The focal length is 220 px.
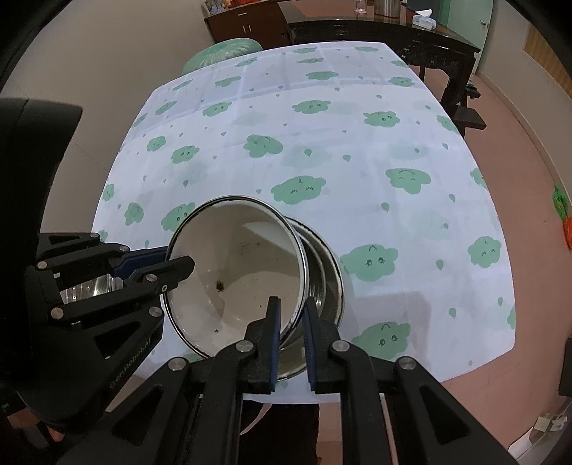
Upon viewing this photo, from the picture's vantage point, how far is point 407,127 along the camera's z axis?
0.293 meters

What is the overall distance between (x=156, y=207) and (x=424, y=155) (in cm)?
45.4

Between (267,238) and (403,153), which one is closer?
(267,238)

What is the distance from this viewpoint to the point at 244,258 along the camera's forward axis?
0.578 ft

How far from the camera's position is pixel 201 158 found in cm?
34.4

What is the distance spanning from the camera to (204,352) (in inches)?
5.25

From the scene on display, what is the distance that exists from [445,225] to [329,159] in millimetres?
189

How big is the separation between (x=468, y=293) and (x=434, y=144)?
240mm

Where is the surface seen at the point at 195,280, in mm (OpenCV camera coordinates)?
(-75, 28, 165)

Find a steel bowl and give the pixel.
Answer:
[320, 282]

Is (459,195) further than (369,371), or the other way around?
(459,195)

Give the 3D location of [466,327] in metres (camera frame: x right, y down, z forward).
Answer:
(0.225, 0.103, 0.195)

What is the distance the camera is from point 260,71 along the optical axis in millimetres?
419

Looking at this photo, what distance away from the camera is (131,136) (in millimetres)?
443

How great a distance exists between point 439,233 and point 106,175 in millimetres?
1043

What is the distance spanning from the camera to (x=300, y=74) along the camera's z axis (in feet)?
1.262

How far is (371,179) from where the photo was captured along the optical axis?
27.7 cm

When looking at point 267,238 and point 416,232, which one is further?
point 416,232
